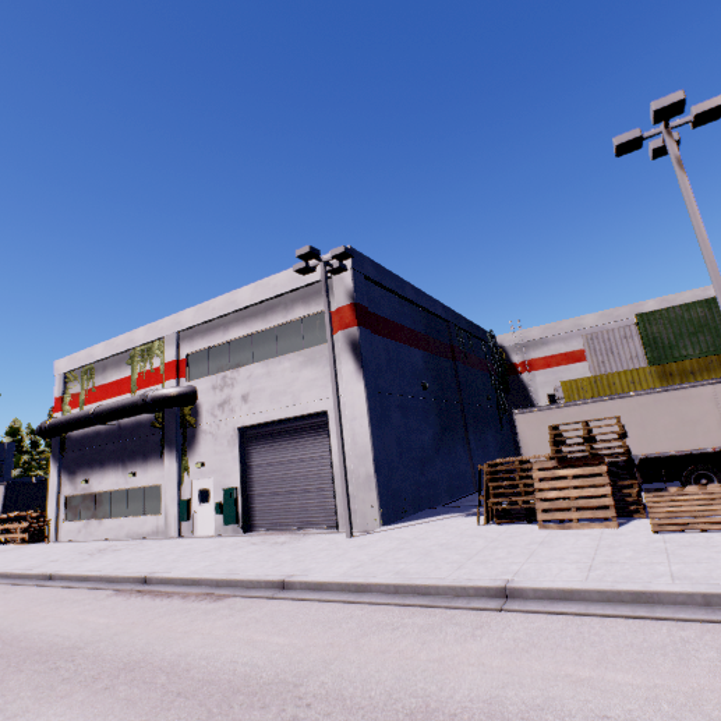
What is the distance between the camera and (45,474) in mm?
58123

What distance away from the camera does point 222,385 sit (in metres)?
21.5

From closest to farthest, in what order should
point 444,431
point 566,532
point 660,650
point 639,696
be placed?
point 639,696, point 660,650, point 566,532, point 444,431

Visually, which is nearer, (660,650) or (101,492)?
(660,650)

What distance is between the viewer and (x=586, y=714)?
444 centimetres

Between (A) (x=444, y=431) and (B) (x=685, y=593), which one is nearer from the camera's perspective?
(B) (x=685, y=593)

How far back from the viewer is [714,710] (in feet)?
13.9

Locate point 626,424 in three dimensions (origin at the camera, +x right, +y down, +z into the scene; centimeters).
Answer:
(1096, 263, 1812)

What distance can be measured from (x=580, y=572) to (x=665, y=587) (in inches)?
60.2

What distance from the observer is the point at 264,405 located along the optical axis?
19943 mm

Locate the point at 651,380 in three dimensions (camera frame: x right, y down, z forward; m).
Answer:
(14.44, 0.96, 21.68)

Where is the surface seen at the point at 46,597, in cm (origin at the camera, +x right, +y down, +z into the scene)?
(-872, 658, 1303)

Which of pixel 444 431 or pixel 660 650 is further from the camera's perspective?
pixel 444 431

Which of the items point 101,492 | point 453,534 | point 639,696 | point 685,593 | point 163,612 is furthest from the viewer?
point 101,492

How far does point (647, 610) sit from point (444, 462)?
16108mm

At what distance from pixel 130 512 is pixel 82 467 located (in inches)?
205

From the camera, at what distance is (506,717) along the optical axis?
15.0 ft

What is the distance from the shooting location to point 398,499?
58.4 feet

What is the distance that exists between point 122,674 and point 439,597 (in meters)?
5.18

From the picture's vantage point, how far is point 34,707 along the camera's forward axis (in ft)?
20.7

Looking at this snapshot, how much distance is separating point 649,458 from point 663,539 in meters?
6.66

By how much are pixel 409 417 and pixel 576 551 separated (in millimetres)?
11159

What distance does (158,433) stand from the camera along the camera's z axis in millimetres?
23592
